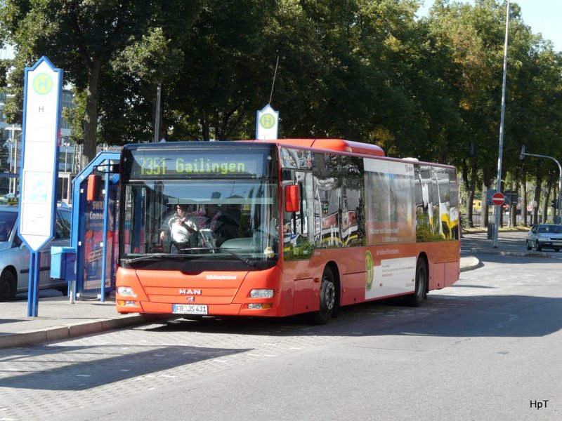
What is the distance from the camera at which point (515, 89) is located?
6925 cm

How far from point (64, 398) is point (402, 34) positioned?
4430cm

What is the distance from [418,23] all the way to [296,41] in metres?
18.7

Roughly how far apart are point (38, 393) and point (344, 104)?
115ft

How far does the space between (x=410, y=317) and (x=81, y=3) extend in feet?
53.7

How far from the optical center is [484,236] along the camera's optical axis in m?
69.9

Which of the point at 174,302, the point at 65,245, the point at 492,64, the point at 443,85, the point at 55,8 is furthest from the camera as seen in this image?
the point at 492,64

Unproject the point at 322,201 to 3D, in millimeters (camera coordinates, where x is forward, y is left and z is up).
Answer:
(14203, -652, 148)

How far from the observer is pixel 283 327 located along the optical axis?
14.1m

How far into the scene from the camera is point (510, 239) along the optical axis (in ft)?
221

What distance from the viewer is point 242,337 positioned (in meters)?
12.8

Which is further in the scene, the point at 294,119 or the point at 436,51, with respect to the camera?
the point at 436,51

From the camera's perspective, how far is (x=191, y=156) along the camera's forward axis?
13125mm

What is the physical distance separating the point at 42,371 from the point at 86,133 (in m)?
19.7

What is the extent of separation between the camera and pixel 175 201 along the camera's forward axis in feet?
42.7

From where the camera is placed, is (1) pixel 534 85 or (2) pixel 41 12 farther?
(1) pixel 534 85

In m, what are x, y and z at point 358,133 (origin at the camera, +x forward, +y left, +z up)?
(43.88, -3.74, 3.70)

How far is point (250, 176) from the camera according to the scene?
1285 cm

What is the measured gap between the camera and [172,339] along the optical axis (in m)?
12.4

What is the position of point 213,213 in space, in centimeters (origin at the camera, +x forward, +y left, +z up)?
(1280, 94, -4)

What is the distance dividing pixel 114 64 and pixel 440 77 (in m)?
30.3

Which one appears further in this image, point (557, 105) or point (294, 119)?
point (557, 105)

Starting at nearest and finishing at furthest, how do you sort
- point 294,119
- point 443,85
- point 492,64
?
point 294,119
point 443,85
point 492,64
